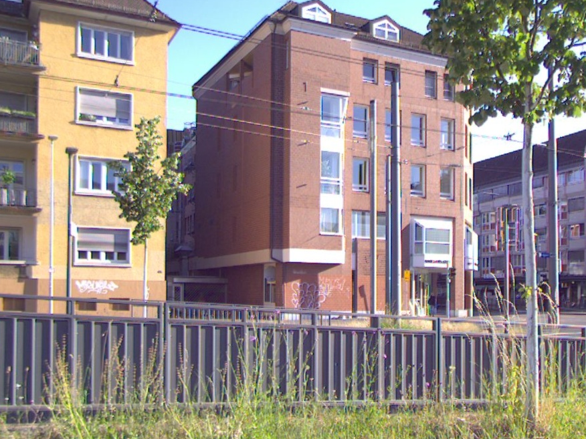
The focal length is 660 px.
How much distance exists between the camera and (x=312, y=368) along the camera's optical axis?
6.11 meters

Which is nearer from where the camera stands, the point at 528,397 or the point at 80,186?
the point at 528,397

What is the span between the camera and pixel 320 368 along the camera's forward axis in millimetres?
6143

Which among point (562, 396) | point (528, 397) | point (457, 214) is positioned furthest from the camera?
point (457, 214)

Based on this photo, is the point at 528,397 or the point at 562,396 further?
the point at 562,396

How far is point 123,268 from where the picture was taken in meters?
33.5

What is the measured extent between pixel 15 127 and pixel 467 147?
31705 mm

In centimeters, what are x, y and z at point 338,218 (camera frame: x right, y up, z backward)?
(274, 6, -3976)

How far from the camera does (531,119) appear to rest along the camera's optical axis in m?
5.76

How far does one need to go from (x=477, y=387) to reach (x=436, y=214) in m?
39.4

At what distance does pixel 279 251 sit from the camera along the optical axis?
38788 millimetres

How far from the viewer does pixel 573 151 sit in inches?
3086

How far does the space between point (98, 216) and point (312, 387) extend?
29.0 metres

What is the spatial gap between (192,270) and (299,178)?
54.9ft

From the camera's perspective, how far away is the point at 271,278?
1826 inches

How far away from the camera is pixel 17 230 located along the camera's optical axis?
111 ft

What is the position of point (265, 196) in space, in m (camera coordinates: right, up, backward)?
(-1.54, 1.28, -38.93)

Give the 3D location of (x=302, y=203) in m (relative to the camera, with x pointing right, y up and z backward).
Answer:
(0.58, 0.85, -38.72)

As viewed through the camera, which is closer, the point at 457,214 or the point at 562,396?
the point at 562,396

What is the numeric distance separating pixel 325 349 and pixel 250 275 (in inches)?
1456

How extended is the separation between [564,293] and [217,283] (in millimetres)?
46956

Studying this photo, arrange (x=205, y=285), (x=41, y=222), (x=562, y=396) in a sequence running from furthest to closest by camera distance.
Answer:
1. (x=205, y=285)
2. (x=41, y=222)
3. (x=562, y=396)

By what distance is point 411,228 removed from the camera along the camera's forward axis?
4307 centimetres
